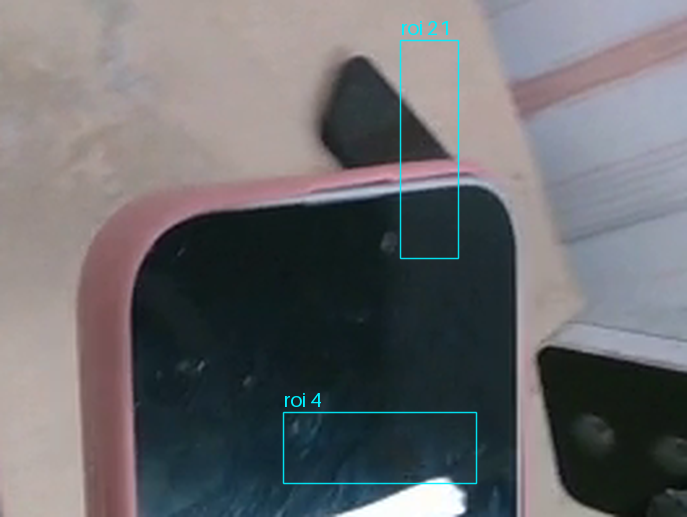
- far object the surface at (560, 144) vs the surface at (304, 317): The surface at (560, 144)
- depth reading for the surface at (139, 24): 48.9cm
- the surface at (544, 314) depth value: 73.1cm
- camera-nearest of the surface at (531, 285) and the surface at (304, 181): The surface at (304, 181)
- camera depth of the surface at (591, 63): 80.6cm
